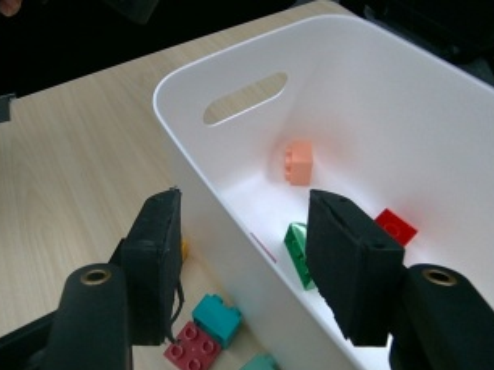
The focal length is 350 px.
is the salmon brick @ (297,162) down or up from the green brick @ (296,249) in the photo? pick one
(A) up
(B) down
(A) up
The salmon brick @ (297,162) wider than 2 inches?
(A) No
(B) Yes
(A) No
